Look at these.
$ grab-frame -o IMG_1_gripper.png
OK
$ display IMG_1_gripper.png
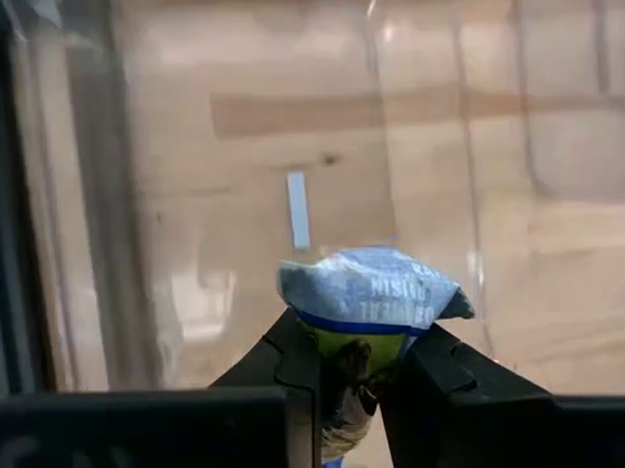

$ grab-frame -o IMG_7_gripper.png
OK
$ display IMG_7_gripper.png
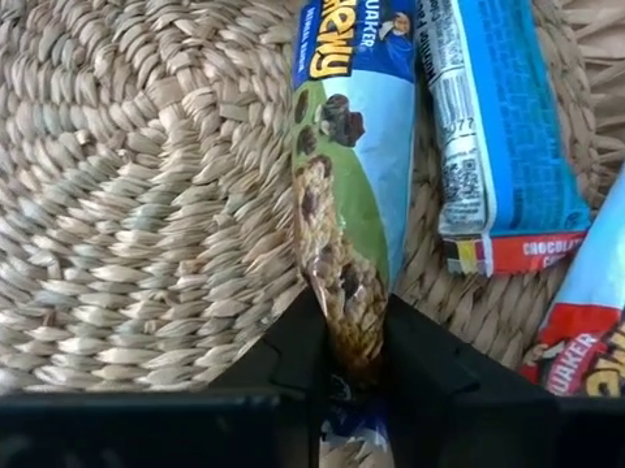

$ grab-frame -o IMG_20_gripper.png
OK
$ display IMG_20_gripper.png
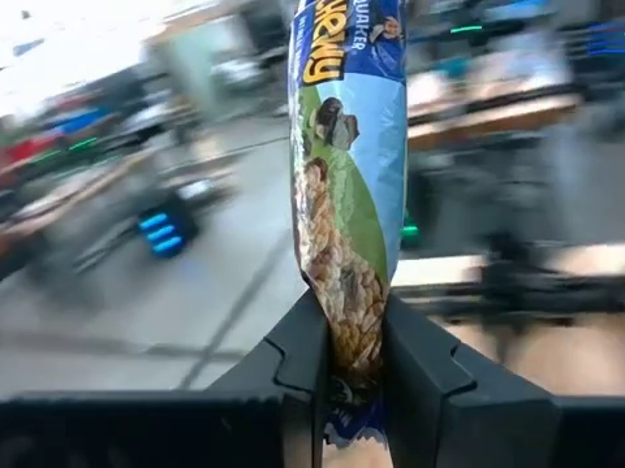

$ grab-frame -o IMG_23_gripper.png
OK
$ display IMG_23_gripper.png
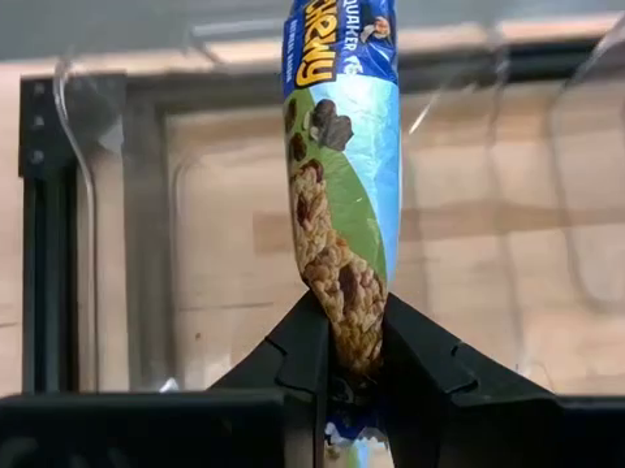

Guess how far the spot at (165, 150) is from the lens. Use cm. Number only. 26.5
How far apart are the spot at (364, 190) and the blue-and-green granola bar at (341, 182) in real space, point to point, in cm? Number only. 0.5
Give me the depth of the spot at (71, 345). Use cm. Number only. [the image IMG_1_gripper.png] 23.9
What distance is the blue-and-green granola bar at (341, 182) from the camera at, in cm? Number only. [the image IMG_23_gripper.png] 9.1
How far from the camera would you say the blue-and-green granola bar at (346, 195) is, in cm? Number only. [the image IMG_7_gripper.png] 9.2
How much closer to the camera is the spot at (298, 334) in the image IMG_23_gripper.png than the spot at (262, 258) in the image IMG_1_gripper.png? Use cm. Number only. 17.6
